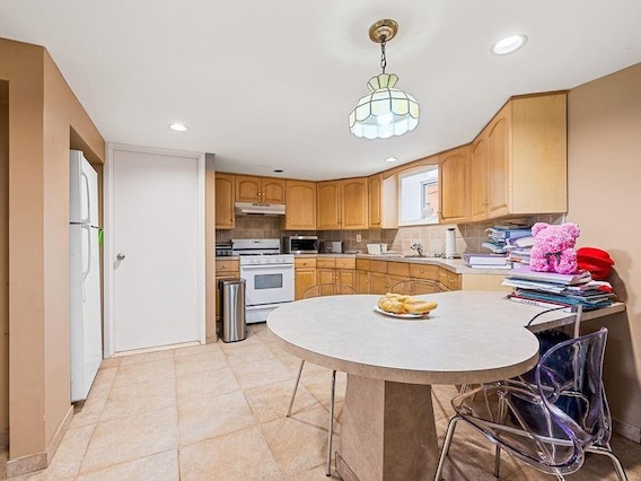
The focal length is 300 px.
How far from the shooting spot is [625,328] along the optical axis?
1.78 meters

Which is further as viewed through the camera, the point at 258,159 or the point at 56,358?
the point at 258,159

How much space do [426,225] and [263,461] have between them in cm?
309

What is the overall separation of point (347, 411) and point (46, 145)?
190cm

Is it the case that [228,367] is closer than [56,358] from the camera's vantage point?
No

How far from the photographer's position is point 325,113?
7.29ft

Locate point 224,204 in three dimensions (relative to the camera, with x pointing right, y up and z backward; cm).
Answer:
(-130, 48, -398)

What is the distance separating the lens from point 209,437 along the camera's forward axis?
5.46 ft

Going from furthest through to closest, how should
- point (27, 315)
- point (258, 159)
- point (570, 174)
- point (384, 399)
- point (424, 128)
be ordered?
point (258, 159) → point (424, 128) → point (570, 174) → point (27, 315) → point (384, 399)

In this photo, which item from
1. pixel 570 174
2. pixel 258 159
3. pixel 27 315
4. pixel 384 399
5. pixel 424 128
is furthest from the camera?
pixel 258 159

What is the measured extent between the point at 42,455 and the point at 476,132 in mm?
3582

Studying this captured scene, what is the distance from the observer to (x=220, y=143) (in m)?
2.85

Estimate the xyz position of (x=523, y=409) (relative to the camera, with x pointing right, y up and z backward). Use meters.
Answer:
(0.81, -0.68, -1.27)

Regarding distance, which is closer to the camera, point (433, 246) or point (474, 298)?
point (474, 298)

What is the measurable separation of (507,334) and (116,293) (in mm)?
3118

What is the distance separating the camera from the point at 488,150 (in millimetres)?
2501

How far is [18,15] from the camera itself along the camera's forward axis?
1193 mm

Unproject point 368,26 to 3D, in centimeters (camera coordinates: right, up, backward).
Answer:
(20, 92, -131)

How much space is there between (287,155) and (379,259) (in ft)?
5.51

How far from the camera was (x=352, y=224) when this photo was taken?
4.48m

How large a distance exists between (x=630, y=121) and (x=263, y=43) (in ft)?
6.59

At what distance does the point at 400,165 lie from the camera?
3807mm

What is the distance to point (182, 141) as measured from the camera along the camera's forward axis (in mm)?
2768
